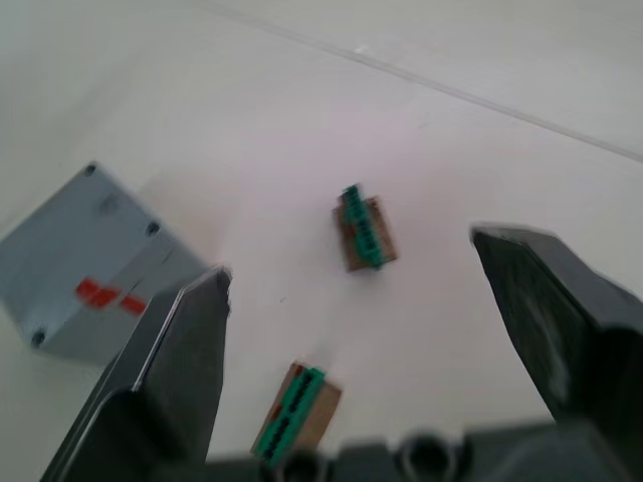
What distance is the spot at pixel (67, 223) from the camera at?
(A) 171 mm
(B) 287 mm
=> A
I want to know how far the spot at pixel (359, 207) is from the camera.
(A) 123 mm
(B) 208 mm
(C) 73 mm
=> B
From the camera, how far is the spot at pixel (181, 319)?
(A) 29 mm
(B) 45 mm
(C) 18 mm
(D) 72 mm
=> D
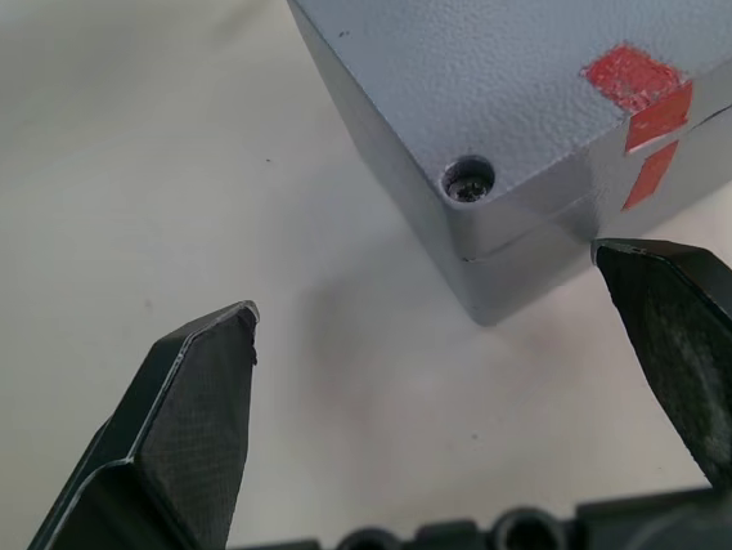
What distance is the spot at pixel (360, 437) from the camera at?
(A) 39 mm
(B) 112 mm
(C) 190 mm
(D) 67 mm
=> B
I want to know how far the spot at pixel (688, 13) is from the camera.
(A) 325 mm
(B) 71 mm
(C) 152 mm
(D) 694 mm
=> B
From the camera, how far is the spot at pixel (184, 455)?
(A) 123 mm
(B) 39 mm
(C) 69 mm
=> C
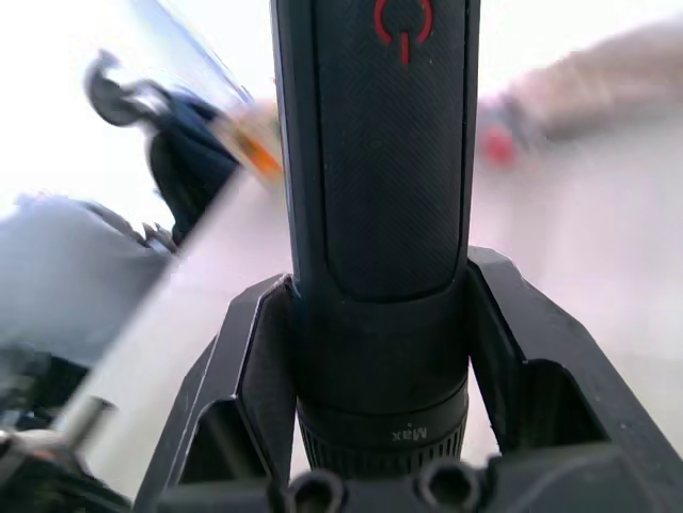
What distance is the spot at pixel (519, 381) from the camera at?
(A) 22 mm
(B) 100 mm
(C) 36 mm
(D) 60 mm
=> D
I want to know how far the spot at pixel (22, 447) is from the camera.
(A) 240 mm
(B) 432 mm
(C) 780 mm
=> A
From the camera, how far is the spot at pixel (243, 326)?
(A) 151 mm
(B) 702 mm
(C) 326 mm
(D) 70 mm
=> D
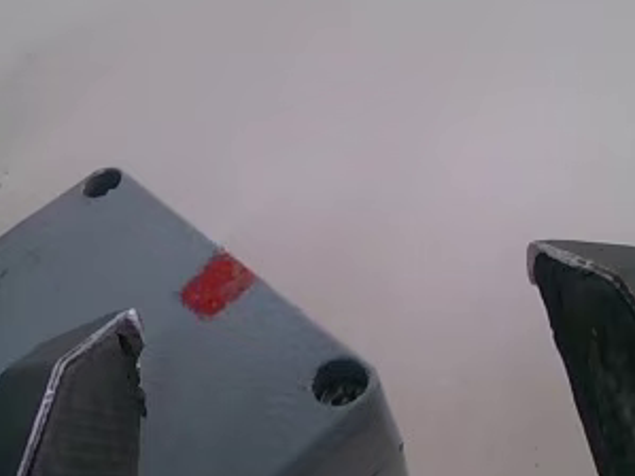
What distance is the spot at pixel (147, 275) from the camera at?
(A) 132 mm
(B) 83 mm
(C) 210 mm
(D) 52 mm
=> A
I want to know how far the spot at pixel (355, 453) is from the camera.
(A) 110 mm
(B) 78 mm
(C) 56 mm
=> A
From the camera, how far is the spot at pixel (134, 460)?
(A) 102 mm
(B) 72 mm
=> A
